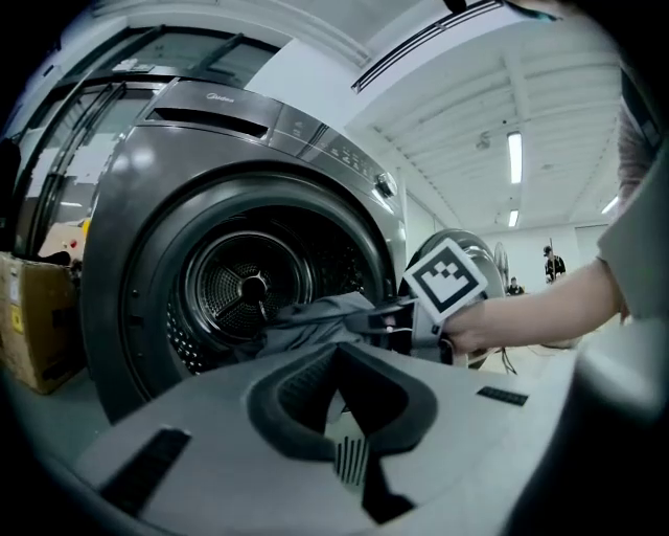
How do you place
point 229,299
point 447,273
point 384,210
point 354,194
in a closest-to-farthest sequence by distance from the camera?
point 447,273 < point 354,194 < point 384,210 < point 229,299

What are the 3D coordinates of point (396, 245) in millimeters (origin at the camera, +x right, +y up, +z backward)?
(151, 52, -371)

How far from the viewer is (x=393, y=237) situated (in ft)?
1.192

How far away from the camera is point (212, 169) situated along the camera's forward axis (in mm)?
139

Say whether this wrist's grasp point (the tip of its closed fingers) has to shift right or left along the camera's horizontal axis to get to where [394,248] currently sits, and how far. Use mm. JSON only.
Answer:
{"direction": "right", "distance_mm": 133}

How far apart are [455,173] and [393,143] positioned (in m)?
1.396

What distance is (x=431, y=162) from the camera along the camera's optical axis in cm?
220.5

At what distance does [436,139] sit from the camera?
1.701 metres

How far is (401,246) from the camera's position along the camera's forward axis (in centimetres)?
39.0

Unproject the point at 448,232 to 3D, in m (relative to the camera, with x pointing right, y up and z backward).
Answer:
(0.312, 0.092, -0.375)

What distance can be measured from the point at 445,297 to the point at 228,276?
66.4 centimetres

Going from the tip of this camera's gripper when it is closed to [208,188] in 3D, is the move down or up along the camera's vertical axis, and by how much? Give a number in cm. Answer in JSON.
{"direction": "up", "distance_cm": 14.8}

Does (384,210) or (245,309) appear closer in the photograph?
(384,210)

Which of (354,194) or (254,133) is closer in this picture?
(254,133)

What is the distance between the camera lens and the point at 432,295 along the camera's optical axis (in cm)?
14.8

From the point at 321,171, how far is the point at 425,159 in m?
2.995

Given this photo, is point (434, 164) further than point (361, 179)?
Yes

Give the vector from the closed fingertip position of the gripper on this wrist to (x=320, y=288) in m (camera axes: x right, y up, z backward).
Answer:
(-0.077, -0.047, -0.601)

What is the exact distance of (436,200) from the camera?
3.152m

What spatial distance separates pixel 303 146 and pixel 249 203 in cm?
12.9

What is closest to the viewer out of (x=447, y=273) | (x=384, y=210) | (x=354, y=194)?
(x=447, y=273)

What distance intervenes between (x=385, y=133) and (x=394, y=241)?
7.987 feet

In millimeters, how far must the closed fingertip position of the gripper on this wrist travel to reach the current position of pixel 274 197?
202

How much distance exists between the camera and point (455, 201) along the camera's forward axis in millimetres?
3184

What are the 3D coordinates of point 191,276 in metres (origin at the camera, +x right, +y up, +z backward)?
(-0.505, -0.037, -0.440)

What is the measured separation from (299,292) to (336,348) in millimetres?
655

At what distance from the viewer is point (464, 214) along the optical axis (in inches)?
143.54
